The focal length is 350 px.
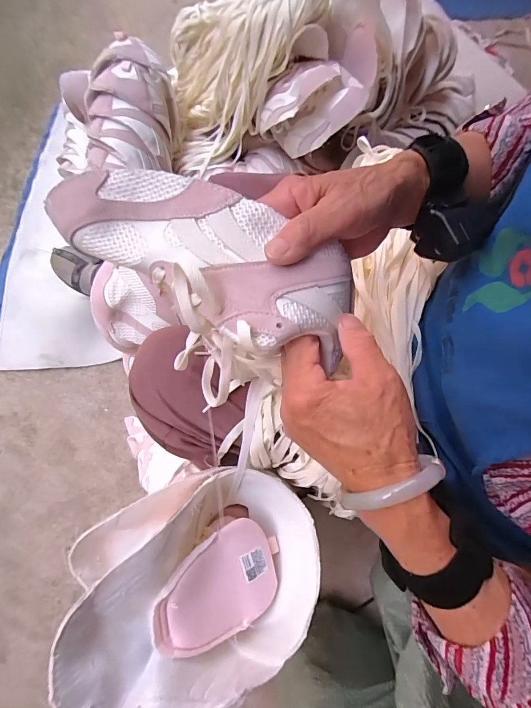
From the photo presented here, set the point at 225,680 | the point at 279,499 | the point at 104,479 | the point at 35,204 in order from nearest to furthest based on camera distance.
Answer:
1. the point at 225,680
2. the point at 279,499
3. the point at 104,479
4. the point at 35,204

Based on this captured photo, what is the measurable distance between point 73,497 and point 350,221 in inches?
30.52

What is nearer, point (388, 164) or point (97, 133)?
point (388, 164)

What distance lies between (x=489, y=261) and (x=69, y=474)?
0.81 meters

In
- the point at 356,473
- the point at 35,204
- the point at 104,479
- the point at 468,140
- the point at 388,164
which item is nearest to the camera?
the point at 356,473

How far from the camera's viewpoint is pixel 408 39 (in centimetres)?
58.2

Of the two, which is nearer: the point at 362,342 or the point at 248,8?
the point at 362,342

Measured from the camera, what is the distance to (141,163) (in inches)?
25.96

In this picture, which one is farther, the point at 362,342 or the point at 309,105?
the point at 309,105

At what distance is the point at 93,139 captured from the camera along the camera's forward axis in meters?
0.65

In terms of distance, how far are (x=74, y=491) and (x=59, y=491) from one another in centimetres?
3.0

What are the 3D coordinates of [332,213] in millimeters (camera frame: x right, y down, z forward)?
(41, -86, 214)

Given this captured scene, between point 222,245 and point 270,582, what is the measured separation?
1.086 ft

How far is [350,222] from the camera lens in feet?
0.72

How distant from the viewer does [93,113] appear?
646 millimetres

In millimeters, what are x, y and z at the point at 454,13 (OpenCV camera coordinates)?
(640, -1155, 1155)

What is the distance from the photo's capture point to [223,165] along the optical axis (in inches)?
29.54

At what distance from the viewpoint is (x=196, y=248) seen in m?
0.23

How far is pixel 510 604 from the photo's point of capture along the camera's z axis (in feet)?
0.66

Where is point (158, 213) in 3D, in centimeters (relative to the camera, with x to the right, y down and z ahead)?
(-7.3, -9.6, 24.0)

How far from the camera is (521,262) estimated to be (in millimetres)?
240

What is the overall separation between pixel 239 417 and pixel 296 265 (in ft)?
0.55

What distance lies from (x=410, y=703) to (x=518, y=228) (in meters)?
0.50
